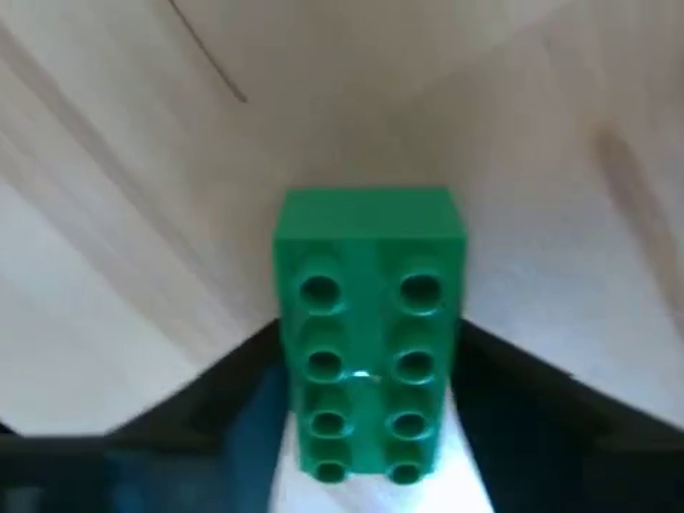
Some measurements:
Question: Less than 16 centimetres between the lens and the surface at <181, 148>?
A) Yes B) No
Answer: A

Question: Give me the range from the camera to the green studded block at <368, 257>.
A) 7.6 centimetres B) 13.7 centimetres C) 4.2 centimetres
Answer: A

Question: Which of the surface at <295, 260> or the surface at <231, 288> is the shorter distance from the camera?
A) the surface at <231, 288> B) the surface at <295, 260>
Answer: B

Question: How far from the camera would you say the surface at <557, 210> is?
A) 52.0 centimetres B) 15.9 centimetres C) 8.8 centimetres D) 28.8 centimetres
Answer: C

Question: Could you estimate how far the surface at <536, 302> is from the camera?
A) 10.0 centimetres B) 17.1 centimetres C) 3.4 centimetres D) 5.8 centimetres
Answer: A

